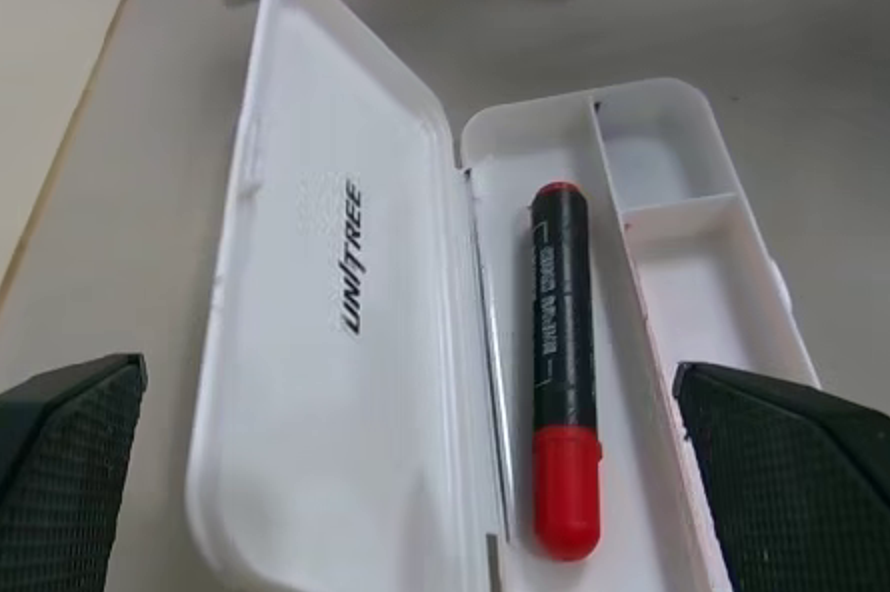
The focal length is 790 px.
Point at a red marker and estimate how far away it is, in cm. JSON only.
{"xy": [565, 371], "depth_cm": 21.4}
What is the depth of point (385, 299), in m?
0.207
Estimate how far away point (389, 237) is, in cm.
22.3
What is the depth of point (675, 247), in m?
0.239
